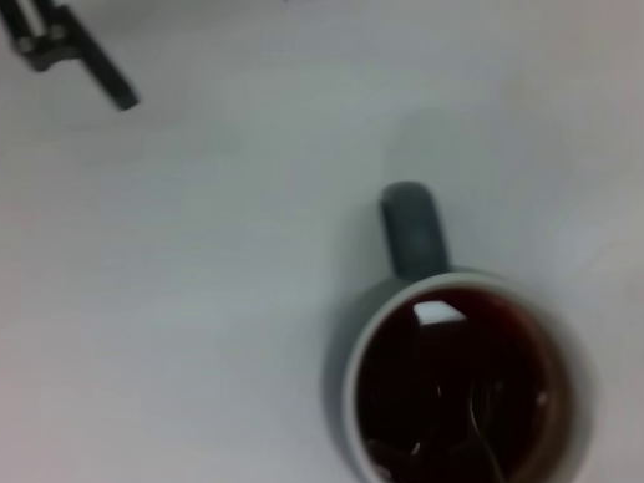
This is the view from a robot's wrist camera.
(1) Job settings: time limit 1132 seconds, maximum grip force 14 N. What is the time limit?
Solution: The time limit is 1132 seconds.
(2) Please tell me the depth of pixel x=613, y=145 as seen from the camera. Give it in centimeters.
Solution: 32.8 cm
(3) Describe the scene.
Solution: A mug of dark reddish-brown liquid sits on a pale, plain surface, with its dark handle pointing toward the top of the photo. Light reflects off the liquid. A dark, blurry mechanical-looking part shows in the top left corner.
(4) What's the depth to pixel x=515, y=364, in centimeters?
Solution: 30.2 cm
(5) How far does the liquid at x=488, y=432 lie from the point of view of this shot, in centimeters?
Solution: 30.0 cm
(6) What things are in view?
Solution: A mug with dark liquid, a pale surface and a black part at the top left corner are in view.
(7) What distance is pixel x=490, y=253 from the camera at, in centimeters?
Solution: 32.2 cm
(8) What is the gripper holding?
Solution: Nothing that can be seen.
